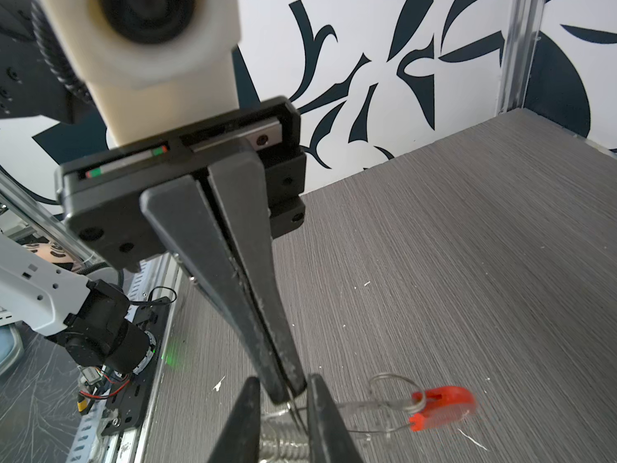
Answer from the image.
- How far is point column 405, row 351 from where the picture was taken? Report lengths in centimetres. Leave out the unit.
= 33.4
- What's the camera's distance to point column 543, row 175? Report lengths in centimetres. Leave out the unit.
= 43.7
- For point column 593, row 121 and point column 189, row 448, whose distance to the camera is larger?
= point column 593, row 121
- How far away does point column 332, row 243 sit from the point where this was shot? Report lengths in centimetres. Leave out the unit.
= 47.5
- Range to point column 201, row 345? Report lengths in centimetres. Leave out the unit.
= 42.3
